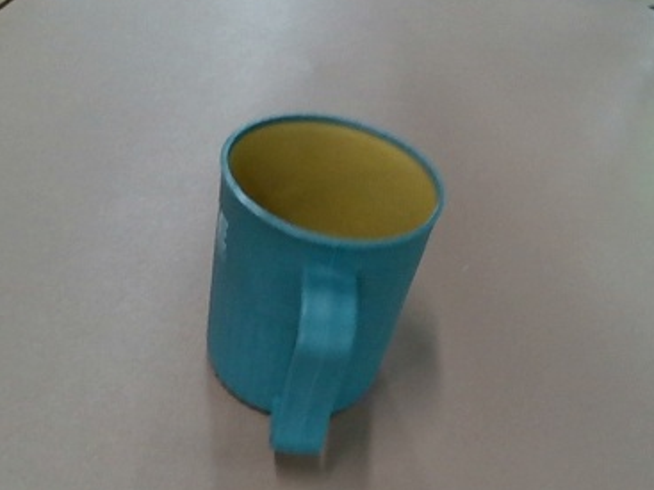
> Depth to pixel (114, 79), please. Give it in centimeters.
46.3 cm
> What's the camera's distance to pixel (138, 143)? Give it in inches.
16.1 in
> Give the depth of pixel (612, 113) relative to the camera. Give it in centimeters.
59.7 cm
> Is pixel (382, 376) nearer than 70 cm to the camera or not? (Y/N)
Y
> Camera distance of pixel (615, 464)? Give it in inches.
11.3 in
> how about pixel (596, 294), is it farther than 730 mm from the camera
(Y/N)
N
